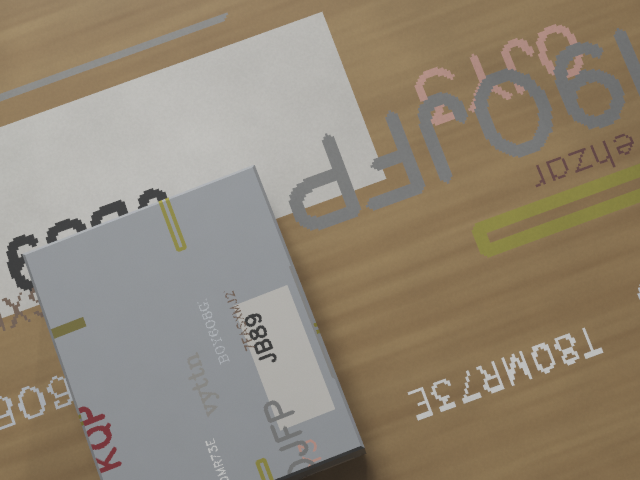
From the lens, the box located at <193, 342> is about 0.383 metres away.
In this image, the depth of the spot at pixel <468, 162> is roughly 0.419 metres.
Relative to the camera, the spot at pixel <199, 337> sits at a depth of 0.383 metres.
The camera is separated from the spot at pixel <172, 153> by 0.424 metres.
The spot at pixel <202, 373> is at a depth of 0.381 metres.
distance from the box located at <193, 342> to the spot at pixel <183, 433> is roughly 0.024 metres
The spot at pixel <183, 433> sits 0.378 metres from the camera.
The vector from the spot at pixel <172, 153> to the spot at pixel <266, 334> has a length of 0.071 metres.
